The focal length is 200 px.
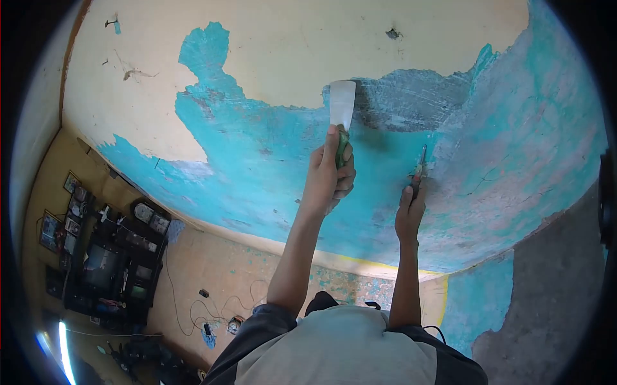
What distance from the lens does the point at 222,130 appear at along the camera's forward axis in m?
0.426

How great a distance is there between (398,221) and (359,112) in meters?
0.255

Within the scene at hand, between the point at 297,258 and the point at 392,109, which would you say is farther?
the point at 297,258

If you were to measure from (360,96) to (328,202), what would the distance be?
0.575 feet

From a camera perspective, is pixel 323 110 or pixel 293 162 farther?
pixel 293 162

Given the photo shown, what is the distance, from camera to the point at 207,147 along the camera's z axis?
51.9 cm

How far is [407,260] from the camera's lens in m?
0.414

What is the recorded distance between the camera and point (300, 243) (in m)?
0.326

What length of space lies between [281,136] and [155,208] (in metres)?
2.985

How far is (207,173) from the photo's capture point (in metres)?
0.687

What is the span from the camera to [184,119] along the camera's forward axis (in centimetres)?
41.2

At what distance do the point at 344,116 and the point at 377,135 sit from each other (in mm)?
87

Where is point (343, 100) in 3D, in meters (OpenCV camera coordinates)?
(0.047, -0.147, 0.268)

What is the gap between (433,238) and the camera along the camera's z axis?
680mm

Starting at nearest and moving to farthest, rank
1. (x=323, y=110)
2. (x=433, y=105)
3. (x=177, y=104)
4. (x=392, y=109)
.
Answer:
1. (x=433, y=105)
2. (x=392, y=109)
3. (x=323, y=110)
4. (x=177, y=104)

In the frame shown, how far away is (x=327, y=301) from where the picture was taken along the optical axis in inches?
35.17

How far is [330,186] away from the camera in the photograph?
0.290m

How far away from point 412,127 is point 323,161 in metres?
0.168

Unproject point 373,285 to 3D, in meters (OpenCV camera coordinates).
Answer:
(0.643, 0.915, 1.873)

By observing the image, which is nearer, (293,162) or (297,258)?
(297,258)

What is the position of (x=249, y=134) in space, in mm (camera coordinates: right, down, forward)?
(-143, -149, 421)

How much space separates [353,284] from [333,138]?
6.399 ft

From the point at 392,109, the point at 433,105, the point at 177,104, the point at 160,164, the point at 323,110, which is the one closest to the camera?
the point at 433,105
